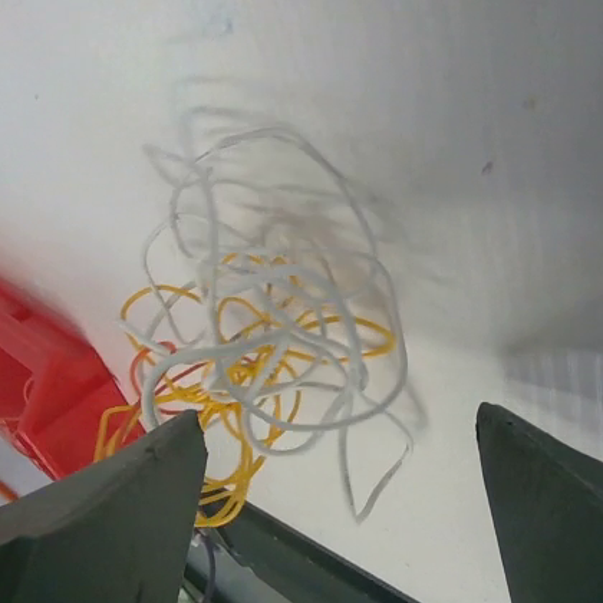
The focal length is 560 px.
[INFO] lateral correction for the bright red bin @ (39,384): left: 23 cm
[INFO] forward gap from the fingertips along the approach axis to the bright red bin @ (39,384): 16 cm
